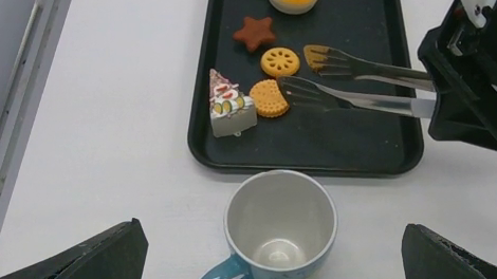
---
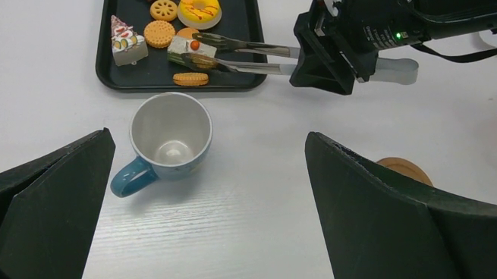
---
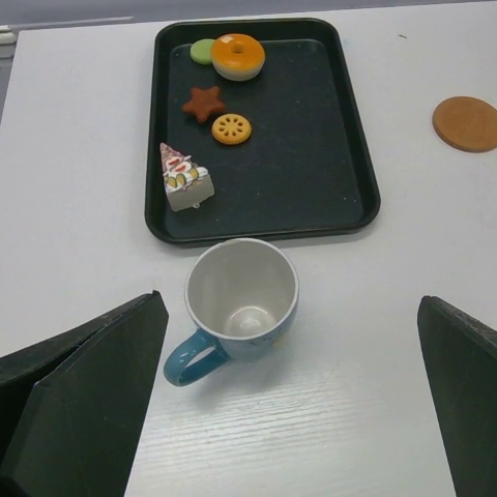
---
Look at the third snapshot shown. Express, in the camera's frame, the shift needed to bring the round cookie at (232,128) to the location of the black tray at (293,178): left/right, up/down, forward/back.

0.072 metres right / 0.061 metres down / 0.019 metres back

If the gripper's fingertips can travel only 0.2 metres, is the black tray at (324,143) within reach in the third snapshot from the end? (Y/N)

N

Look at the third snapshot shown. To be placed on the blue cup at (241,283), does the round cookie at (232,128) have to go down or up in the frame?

Down

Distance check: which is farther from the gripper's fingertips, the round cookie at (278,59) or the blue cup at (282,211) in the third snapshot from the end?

The round cookie

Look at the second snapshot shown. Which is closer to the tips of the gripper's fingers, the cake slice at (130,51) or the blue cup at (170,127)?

The blue cup

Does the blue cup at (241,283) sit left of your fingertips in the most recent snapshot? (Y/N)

Y

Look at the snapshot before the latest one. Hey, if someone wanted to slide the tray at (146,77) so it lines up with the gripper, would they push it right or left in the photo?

Right

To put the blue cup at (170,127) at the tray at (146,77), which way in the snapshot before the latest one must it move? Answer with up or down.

Up

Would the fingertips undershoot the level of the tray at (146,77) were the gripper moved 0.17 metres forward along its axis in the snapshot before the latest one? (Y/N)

Y

